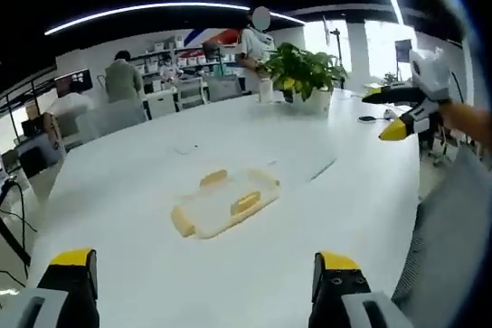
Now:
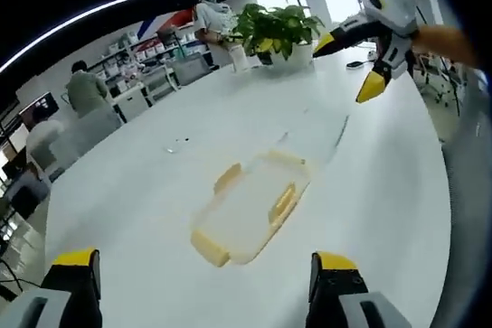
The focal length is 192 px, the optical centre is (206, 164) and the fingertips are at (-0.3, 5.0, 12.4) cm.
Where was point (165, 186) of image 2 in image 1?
[165, 175]
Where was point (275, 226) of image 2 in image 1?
[236, 218]
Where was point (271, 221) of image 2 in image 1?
[233, 214]
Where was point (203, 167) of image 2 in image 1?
[200, 169]
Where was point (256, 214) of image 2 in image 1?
[222, 206]
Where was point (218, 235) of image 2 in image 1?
[191, 215]
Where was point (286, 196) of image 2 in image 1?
[249, 199]
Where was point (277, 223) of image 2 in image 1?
[237, 217]
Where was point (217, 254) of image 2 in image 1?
[184, 225]
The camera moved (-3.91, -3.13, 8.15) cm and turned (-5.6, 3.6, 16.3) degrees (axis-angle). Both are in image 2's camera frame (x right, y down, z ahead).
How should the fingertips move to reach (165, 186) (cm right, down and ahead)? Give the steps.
Match in image 1: (165, 175)
Lens distortion: small
Corrected for the turn = (165, 175) rotated by (5.6, -3.6, -16.3) degrees = (155, 169)
Disparity in y = 169 - 186 = -17 px
Pixels from centre = 169 - 164 = 5 px
Depth = (focal length * move down - pixels from centre * move ahead) / disparity = (192 * (-3.13) - 5 * 8.15) / (-17) = (-600.96 - 40.75) / (-17) = -641.71 / (-17) = 37.7 cm
Right of the camera: about -8.4 cm
Down from the camera: about 4.4 cm
From the fingertips = (right, down, depth) - fingertips = (-8.4, 4.4, 37.7) - (-0.3, 5.0, 12.4) = (-8.1, -0.6, 25.3) cm
Would closing now pinch that exact spot? no
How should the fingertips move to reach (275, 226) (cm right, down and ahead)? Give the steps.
Match in image 1: (236, 218)
Lens distortion: too large to triangulate
Depth: about 21.4 cm
Right of the camera: about 8.4 cm
Down from the camera: about 7.5 cm
From the fingertips = (right, down, depth) - fingertips = (8.4, 7.5, 21.4) - (-0.3, 5.0, 12.4) = (8.7, 2.5, 9.0) cm
Would closing now pinch that exact spot? no
